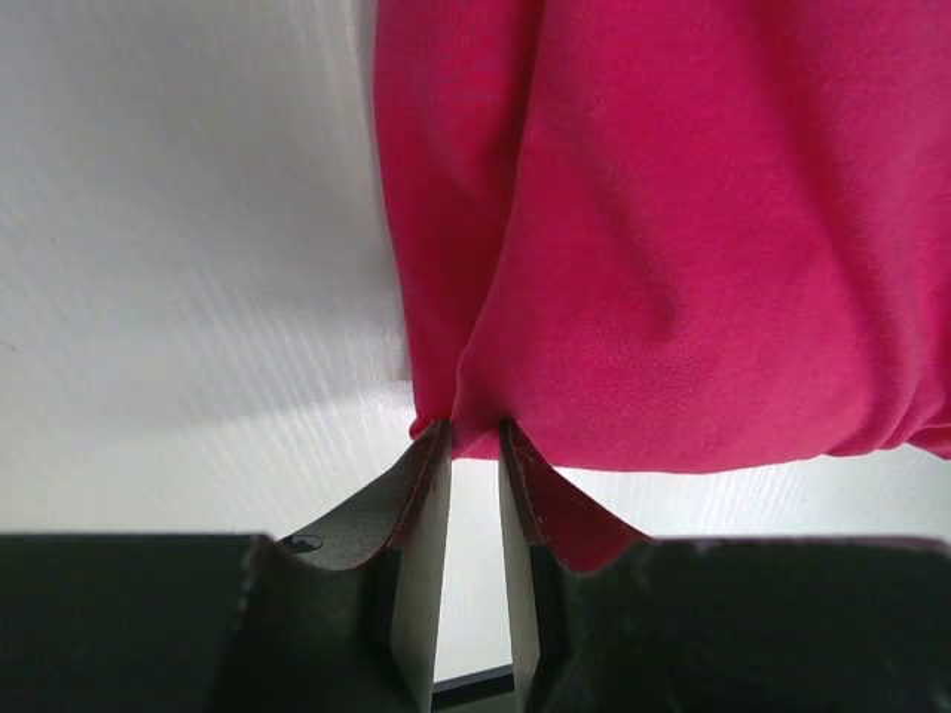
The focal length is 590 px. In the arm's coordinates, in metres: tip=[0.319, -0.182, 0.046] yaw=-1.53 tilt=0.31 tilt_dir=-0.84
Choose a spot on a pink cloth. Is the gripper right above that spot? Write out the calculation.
Pink cloth: pixel (669, 211)
Going straight down, the gripper lands at: (474, 432)
Offset right in the image ≈ 0.034 m
Offset up in the image ≈ 0.062 m
Image right, in the arm's axes = (cos(yaw), sin(yaw)) = (cos(-1.53), sin(-1.53)) = (0.041, -0.999)
Image up, in the arm's axes = (-sin(yaw), cos(yaw)) = (0.999, 0.041)
Move = offset right · image right + offset up · image up = 0.034 · (0.041, -0.999) + 0.062 · (0.999, 0.041) = (0.063, -0.031) m
New position = tip + move = (0.319, -0.182) + (0.063, -0.031) = (0.382, -0.213) m
Distance to move = √(0.063² + (-0.031)²) = 0.070 m
Lined up (within 0.02 m)? 0.070 ≥ 0.02, so no
